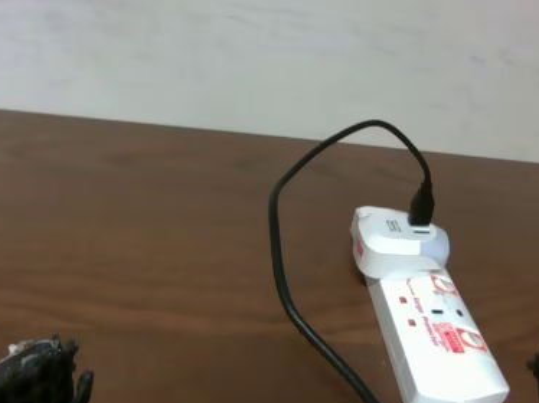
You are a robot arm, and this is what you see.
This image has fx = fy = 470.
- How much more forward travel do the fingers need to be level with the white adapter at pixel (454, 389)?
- 12.9 cm
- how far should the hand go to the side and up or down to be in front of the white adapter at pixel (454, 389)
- Right: 8.9 cm, down: 13.4 cm
